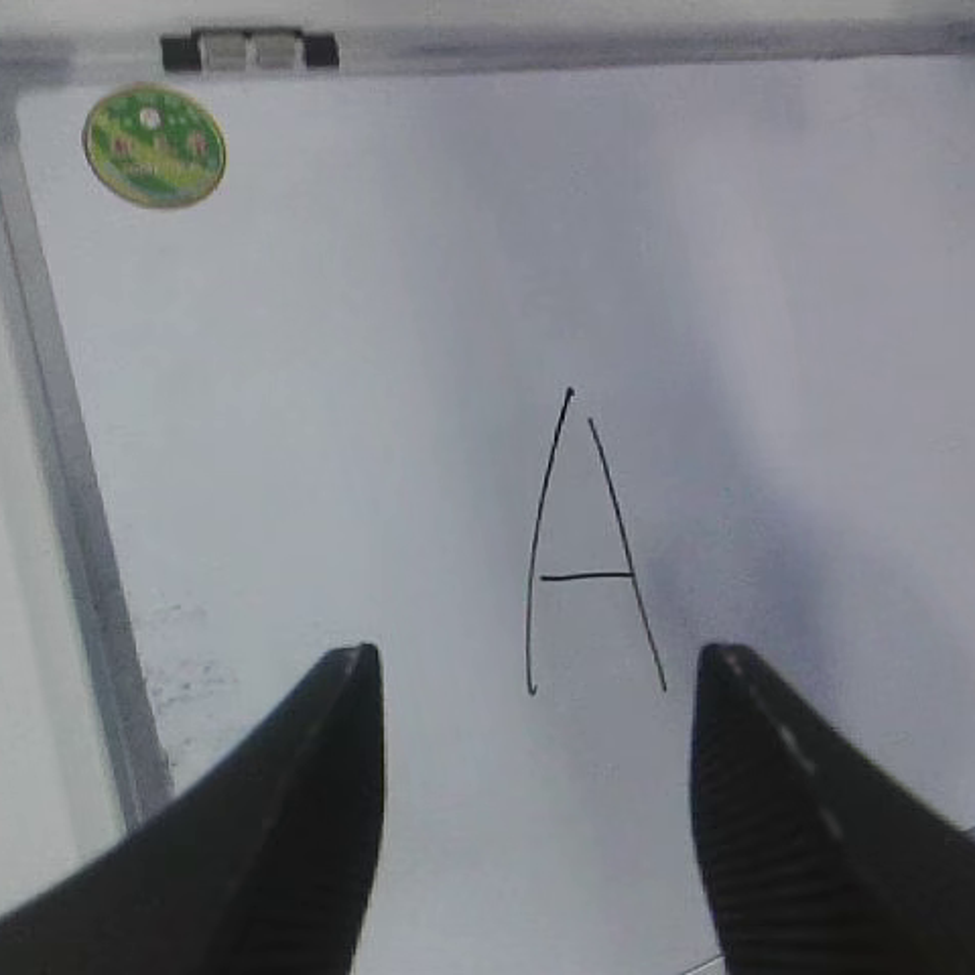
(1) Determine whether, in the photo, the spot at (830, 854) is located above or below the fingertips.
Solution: The spot at (830, 854) appears below the fingertips in the photo.
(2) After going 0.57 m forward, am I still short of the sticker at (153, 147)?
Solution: No
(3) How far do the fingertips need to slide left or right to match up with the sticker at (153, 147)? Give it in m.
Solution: For the sticker at (153, 147): 0.158 m left.
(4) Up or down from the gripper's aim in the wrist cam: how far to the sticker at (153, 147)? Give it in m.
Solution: 0.045 m up in the wrist view.
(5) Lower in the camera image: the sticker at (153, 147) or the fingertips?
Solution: The fingertips are lower in the camera image.
